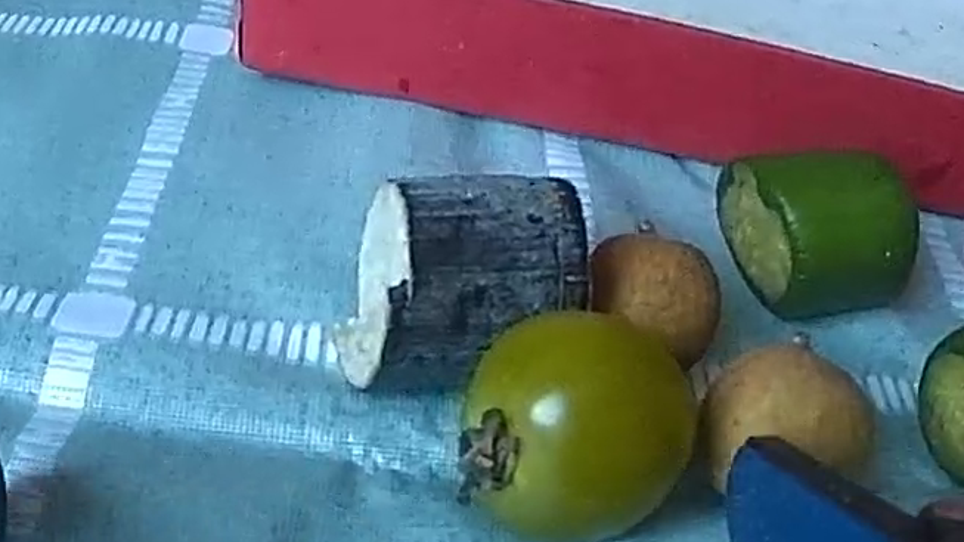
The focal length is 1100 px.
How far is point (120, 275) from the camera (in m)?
0.202
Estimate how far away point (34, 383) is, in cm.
17.6
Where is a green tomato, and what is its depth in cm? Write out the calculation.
Pixel: (576, 411)
Edges: (462, 427), (696, 427)
Size in the image = 696 - 462 = 234 px
Actual size ~ 3.3 cm
Depth = focal length * actual size / size in the image = 1100 * 3.3 / 234 = 15.5 cm
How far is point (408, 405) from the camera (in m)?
0.178
